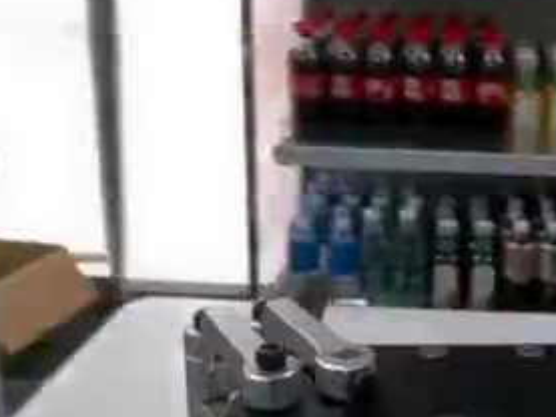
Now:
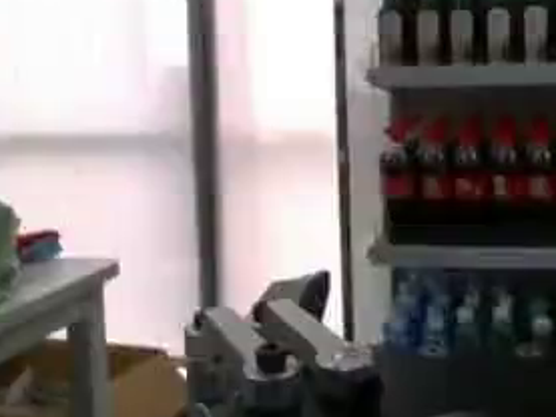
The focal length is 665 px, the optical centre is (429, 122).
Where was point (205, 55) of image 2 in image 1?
out of view
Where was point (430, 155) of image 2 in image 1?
[342, 54]
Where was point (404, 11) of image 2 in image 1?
out of view
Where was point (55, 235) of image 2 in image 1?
out of view
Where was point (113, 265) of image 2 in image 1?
out of view
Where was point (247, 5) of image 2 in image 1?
out of view
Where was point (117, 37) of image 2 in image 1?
out of view
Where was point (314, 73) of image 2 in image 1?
out of view
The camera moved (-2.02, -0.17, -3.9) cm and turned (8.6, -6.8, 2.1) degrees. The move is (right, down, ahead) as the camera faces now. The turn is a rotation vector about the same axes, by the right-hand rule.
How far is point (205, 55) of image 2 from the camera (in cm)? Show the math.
In image 1: out of view, so can't triangulate
Depth: about 201.7 cm
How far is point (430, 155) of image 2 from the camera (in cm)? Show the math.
In image 1: (342, 54)
Lens distortion: small
Without the rotation = (342, 54) rotated by (-8.6, 6.8, -2.1) degrees = (421, 156)
Disparity in x = 421 - 430 = -9 px, too small to triangulate
Depth: about 133.7 cm
